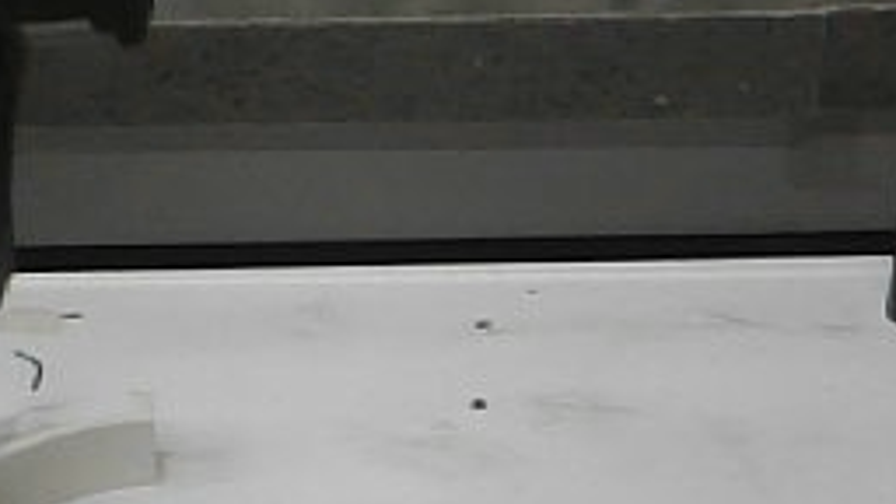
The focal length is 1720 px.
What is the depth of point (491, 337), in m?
0.60
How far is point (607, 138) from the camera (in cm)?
64.9
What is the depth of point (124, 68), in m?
0.62
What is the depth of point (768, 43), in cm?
61.6
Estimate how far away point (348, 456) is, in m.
0.52
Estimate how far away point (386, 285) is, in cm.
64.8
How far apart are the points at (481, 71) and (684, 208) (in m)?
0.10
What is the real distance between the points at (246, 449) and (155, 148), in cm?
17.2
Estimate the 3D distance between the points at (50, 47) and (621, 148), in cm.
21.4
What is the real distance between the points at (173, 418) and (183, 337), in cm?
6.5
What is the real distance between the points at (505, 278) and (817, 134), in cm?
12.9
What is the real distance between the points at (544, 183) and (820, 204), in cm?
10.6
